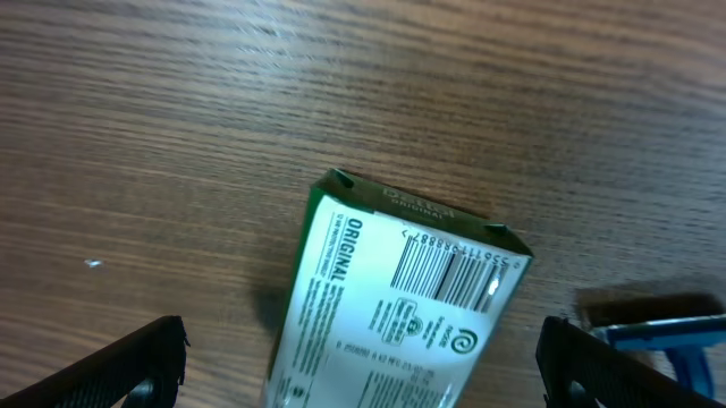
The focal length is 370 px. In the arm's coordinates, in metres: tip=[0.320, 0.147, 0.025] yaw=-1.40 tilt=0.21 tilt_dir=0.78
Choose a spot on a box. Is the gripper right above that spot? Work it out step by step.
Box: pixel (397, 296)
Spot straight below the gripper: (360, 332)
Offset right in the image: about 0.009 m
Offset up in the image: about 0.012 m
Image right, in the arm's axes = (cos(yaw), sin(yaw)) = (cos(-1.40), sin(-1.40)) = (0.170, -0.985)
Image up, in the arm's axes = (-sin(yaw), cos(yaw)) = (0.985, 0.170)
Move = offset right * image right + offset up * image up = 0.009 * (0.170, -0.985) + 0.012 * (0.985, 0.170) = (0.013, -0.007) m
Target = tip + move = (0.320, 0.147) + (0.013, -0.007) = (0.333, 0.140) m
Distance to move = sqrt(0.013^2 + (-0.007)^2) = 0.015 m
Lined up (within 0.02 m)? 0.015 < 0.02, so yes
